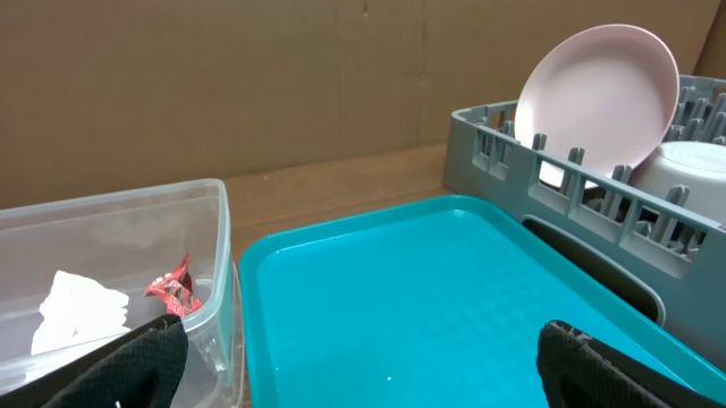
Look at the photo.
> So is the grey dish rack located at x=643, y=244 left of the fingers, or right of them?
right
> What is the depth gap between the gripper fingertips and the grey dish rack, along the approach direction only?
about 18.0 cm
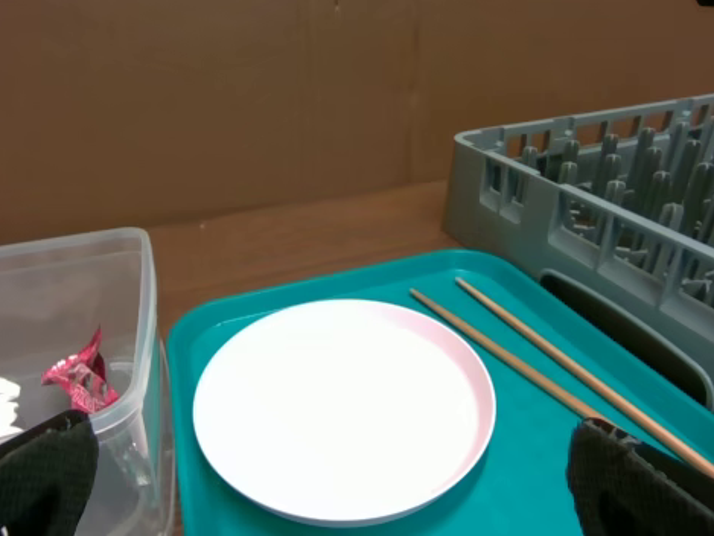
> So is the grey dish rack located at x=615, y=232 left of the fingers, or right of them?
right
> What is the depth gap between the gripper fingertips and the large white plate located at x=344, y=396, along the approach direction only?
about 18.2 cm
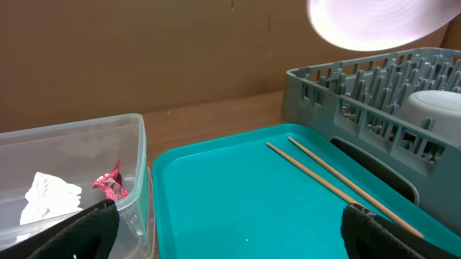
> So is the grey dish rack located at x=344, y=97 left of the fingers, or right of them?
right
> What is the depth gap between the gripper fingertips and the grey dish rack, along the approach direction only?
about 28.7 cm
